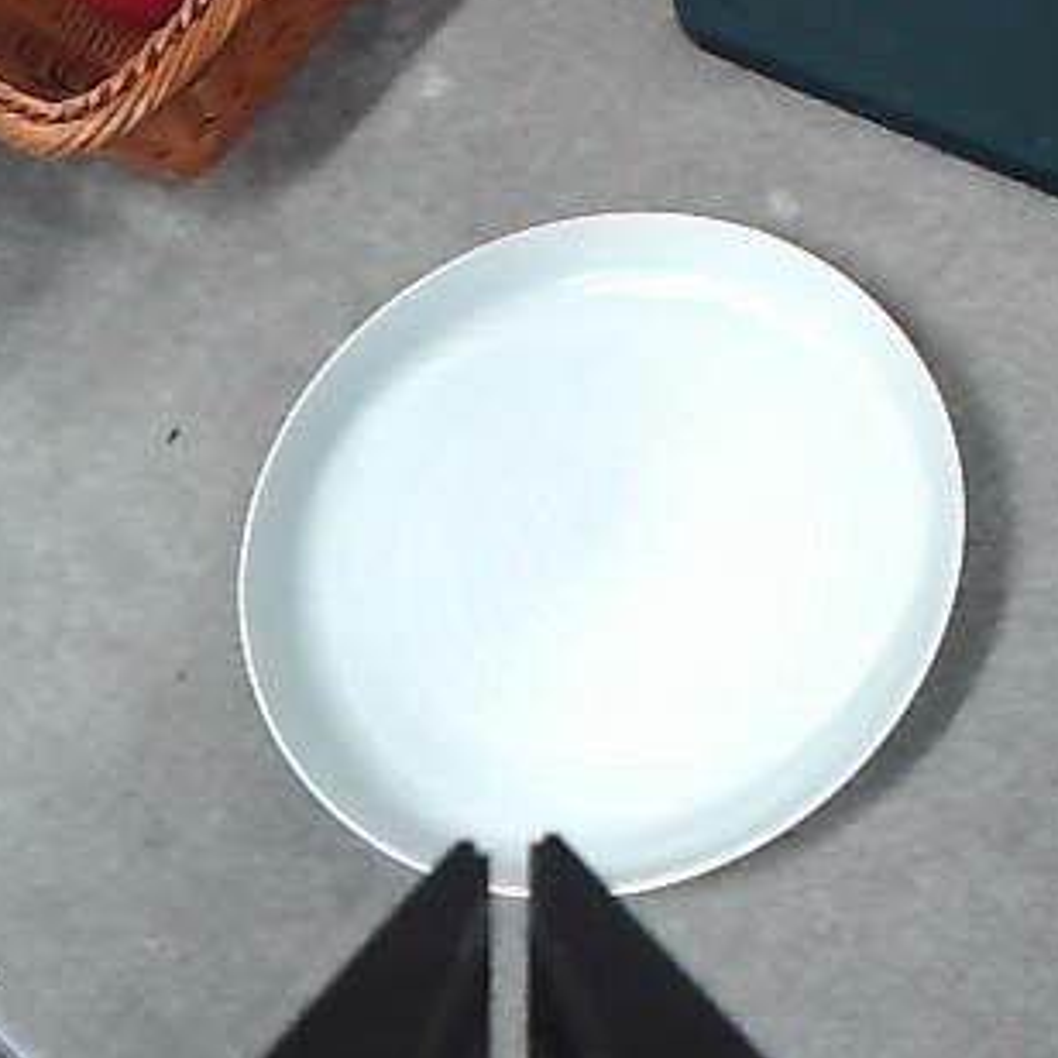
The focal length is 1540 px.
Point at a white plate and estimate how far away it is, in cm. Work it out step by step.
Position in the image: (599, 571)
Endpoints: (245, 553), (960, 553)
Size in pixels = 960 − 245 = 715 px
Actual size ≈ 18.5 cm
Depth = focal length × actual size / size in pixels = 1540 × 18.5 / 715 = 39.8 cm
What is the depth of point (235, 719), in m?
0.42
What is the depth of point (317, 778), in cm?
38.4
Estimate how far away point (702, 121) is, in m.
0.45
